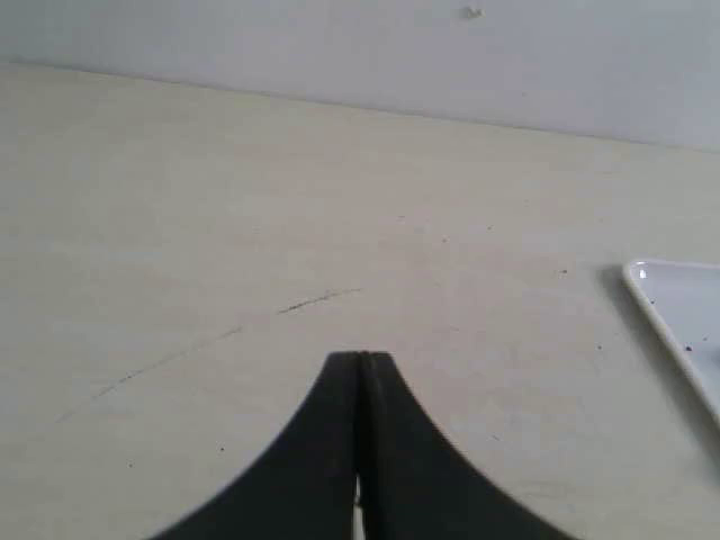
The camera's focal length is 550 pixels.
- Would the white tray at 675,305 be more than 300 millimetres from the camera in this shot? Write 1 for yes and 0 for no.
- 1
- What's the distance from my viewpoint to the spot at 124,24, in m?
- About 0.603 metres from the camera.
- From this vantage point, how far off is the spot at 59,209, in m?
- 0.423 metres.
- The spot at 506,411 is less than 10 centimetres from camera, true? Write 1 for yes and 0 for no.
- 0
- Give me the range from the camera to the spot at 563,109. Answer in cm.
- The camera is 67.5 centimetres from the spot at 563,109.
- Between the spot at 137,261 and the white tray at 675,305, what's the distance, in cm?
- My estimate is 40.5 centimetres.
